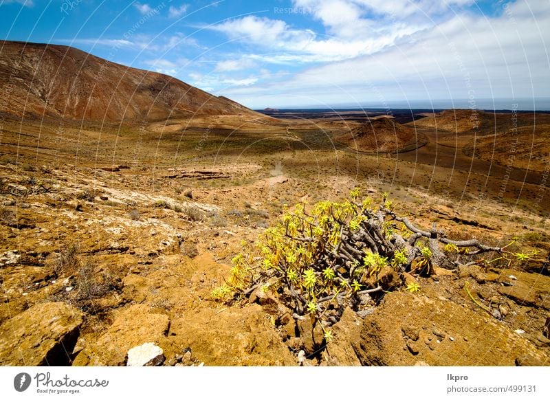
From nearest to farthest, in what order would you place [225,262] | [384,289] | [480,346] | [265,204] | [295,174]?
[480,346], [384,289], [225,262], [265,204], [295,174]

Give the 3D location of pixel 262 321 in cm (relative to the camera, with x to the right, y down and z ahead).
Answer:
(-20, 188, 365)

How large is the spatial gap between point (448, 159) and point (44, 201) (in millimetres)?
47354

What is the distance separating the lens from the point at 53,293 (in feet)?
13.0

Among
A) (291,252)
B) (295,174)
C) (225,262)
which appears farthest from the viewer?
(295,174)

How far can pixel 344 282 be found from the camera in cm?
360

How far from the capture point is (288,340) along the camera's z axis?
3.58 meters

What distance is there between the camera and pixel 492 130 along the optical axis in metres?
58.6

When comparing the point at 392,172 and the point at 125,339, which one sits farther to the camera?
the point at 392,172

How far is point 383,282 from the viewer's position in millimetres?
3682

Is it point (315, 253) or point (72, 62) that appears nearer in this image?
point (315, 253)

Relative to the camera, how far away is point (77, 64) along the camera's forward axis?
2795 inches

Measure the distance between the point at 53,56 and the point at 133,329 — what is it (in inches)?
4032

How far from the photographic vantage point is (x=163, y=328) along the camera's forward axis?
3.13 metres

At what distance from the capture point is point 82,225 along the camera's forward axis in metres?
6.30

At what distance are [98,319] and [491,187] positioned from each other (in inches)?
1352

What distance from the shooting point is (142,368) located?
8.93ft

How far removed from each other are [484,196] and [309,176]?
56.2ft

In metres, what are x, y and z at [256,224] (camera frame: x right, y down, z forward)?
(-0.87, 1.13, 10.93)

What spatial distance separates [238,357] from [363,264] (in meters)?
2.63

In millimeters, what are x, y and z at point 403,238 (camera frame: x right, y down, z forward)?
(2695, 812, 4953)

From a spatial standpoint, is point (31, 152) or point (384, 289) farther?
point (31, 152)

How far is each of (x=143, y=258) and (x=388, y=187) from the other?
935 inches
